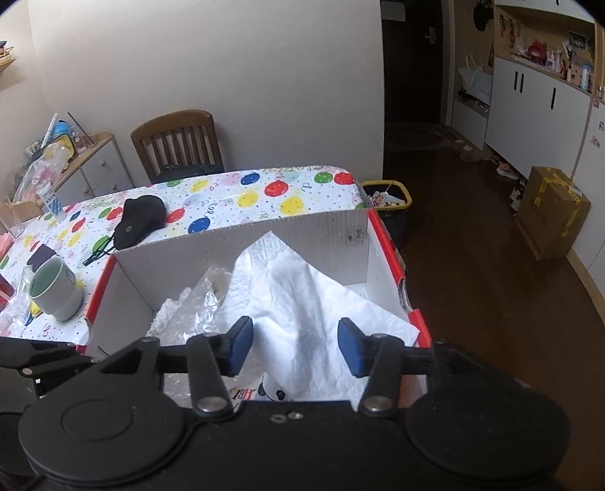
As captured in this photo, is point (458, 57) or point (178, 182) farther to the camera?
point (458, 57)

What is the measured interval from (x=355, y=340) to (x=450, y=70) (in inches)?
117.55

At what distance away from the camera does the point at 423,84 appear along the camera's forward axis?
2.19 metres

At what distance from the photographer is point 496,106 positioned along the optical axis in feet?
5.06

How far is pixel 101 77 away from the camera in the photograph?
0.85 meters

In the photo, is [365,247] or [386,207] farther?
[386,207]

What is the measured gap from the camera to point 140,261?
269 millimetres

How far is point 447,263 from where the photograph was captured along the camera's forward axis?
125.0 cm

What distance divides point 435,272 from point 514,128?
1.37 metres

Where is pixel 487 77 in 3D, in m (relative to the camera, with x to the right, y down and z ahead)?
(1.637, -1.545, 1.626)

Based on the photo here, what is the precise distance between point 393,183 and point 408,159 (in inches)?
37.21

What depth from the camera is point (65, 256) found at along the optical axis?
45.3 cm

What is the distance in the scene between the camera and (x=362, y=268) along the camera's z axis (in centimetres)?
30.4

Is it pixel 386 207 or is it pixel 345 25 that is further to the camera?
pixel 386 207

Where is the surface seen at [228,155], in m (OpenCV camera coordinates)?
(-0.312, -0.472, 1.213)

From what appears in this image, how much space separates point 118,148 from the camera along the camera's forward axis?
1120mm

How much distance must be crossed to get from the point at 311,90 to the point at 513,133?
5.194 feet
